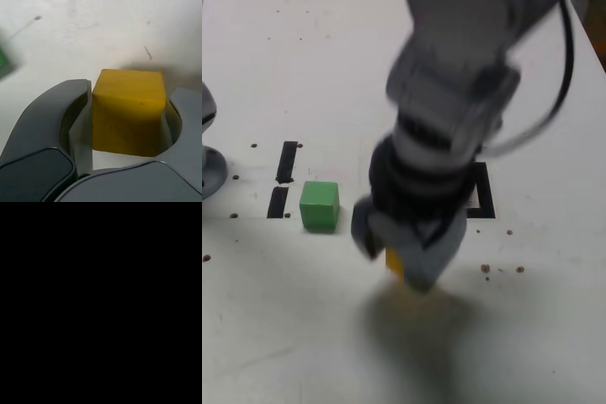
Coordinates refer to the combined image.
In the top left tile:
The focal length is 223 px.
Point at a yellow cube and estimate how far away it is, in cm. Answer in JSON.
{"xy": [128, 110], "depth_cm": 11.0}
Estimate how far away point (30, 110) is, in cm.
9.7
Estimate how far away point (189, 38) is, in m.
0.15
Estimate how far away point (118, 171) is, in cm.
6.4
